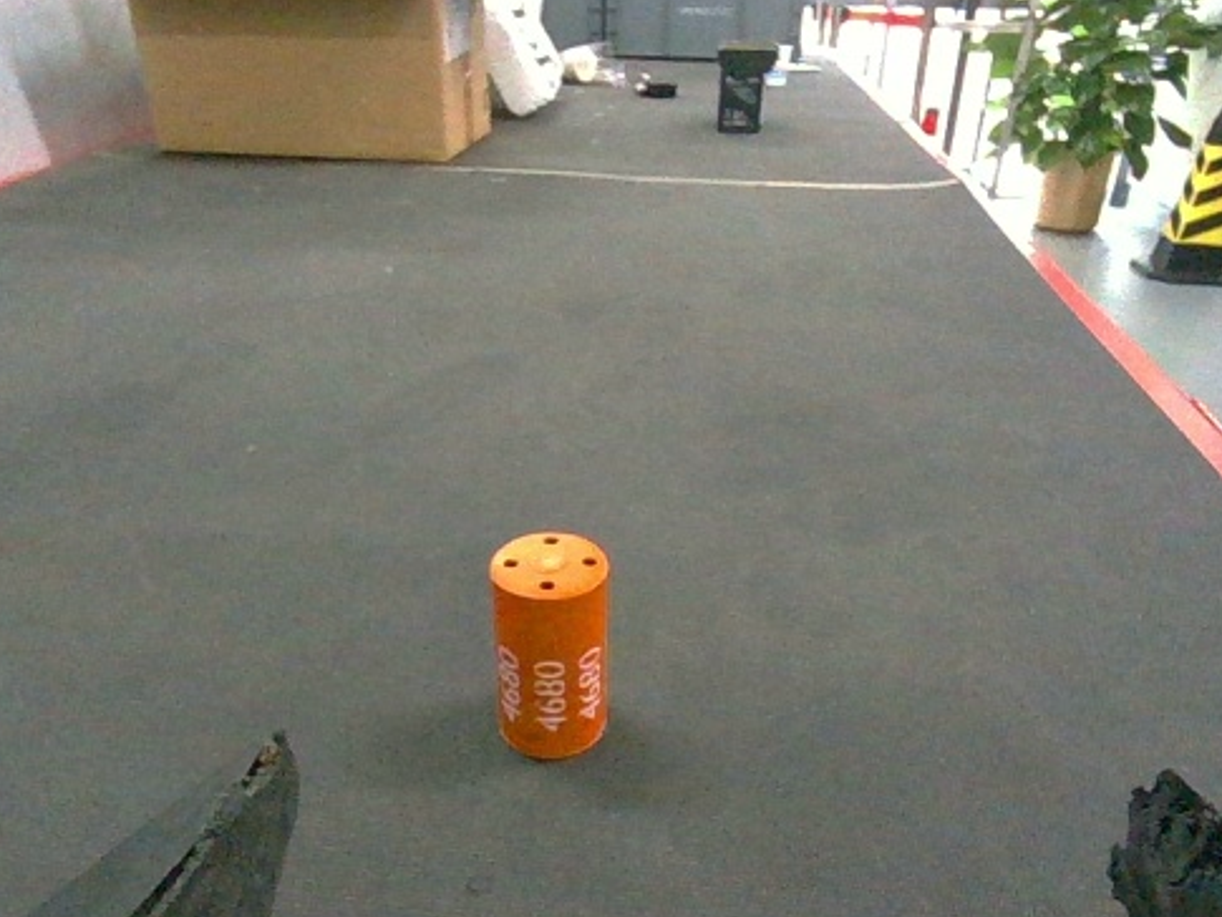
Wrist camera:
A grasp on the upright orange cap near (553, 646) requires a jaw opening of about 4.4 centimetres.
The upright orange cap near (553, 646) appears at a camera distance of 37.2 centimetres.
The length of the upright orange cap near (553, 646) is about 9.1 centimetres.
